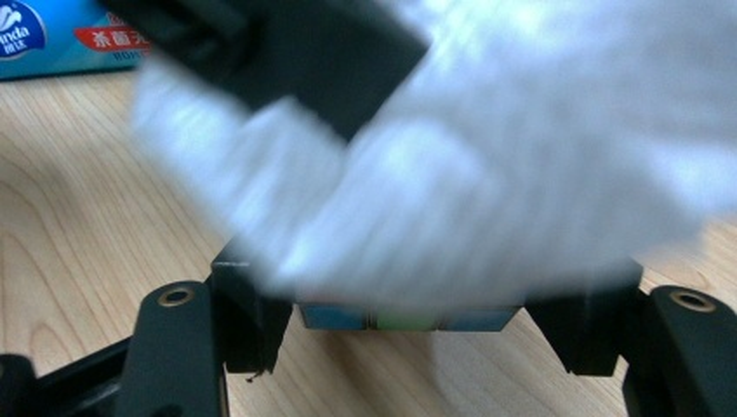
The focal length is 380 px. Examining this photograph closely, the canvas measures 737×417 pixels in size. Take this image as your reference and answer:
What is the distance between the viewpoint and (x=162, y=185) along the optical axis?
0.178 metres

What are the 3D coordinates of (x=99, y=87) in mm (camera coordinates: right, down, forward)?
(-157, -71, 220)

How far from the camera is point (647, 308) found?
0.216 ft

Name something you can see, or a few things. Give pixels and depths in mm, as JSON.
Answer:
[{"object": "blue wipes pack", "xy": [59, 40], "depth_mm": 205}]

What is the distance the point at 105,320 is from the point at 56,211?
63mm

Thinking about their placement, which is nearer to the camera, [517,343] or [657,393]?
[657,393]

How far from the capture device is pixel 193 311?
6.4 centimetres

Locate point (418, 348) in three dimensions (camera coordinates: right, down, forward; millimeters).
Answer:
(19, 52, 140)

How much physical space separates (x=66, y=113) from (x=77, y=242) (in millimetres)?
92

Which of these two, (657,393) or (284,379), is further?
(284,379)

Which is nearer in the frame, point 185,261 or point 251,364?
point 251,364

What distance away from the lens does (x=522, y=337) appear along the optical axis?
5.73 inches

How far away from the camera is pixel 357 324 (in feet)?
0.382

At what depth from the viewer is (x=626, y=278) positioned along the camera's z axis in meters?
0.071

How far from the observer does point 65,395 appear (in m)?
0.062

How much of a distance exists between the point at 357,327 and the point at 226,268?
59 mm

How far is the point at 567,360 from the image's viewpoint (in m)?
0.077

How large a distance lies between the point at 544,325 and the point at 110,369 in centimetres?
8.7
